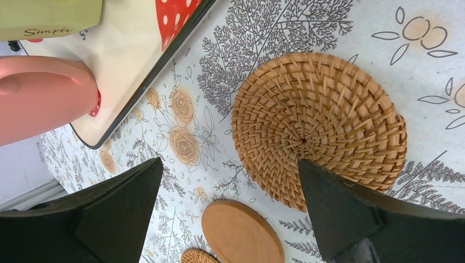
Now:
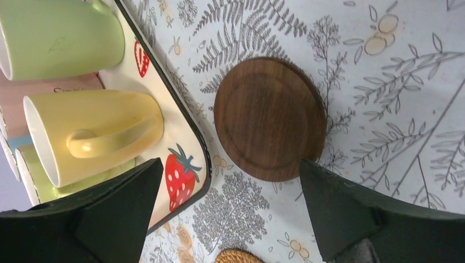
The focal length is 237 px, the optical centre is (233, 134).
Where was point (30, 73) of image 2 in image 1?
out of view
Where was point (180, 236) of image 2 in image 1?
[174, 108]
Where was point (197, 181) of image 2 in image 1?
out of view
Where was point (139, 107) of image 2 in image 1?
out of view
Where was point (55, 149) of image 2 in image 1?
out of view
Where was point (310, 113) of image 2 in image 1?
out of view
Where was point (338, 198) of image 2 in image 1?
on the gripper
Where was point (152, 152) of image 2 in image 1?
out of view
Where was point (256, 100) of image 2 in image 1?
out of view
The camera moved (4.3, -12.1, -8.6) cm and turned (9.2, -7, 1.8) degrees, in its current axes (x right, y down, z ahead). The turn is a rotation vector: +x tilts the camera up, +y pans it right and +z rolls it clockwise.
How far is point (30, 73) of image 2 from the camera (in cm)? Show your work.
Match in image 1: out of view, so can't triangulate
Estimated depth ≈ 21.0 cm
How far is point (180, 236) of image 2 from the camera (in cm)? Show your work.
Match in image 1: (174, 108)
Lens distortion: small
Without the rotation = (174, 108) rotated by (-9.2, 7, -1.8) degrees = (204, 148)
Disparity in y = 148 - 236 = -88 px
Pixels from centre = 148 - 134 = 14 px
Depth = (focal length * move down - pixels from centre * move ahead) / disparity = (237 * (-12.1) - 14 * (-8.6)) / (-88) = (-2867.7 - (-120.4)) / (-88) = -2747.3 / (-88) = 31.2 cm
